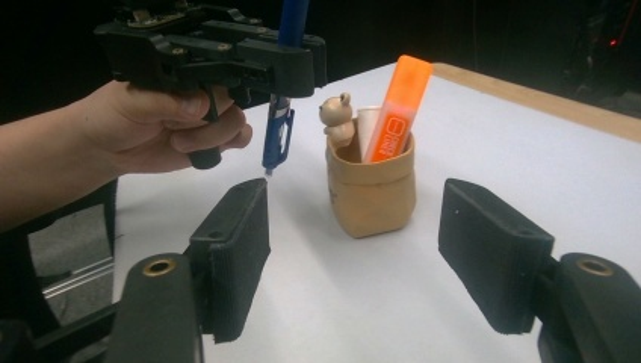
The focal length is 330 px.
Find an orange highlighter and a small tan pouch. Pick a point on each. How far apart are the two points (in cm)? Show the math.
Orange highlighter: at (413, 71), depth ≈ 24.2 cm
Small tan pouch: at (372, 188), depth ≈ 24.2 cm
Gap across the image ≈ 9.1 cm
Depth gap = 24.2 - 24.2 = 0.0 cm
Straight-line distance = √(gap across the image² + depth gap²) = √(9.1² + 0.0²) = 9.1 cm
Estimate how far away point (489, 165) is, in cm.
33.8
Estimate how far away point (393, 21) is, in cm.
127.9
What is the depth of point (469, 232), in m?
0.07
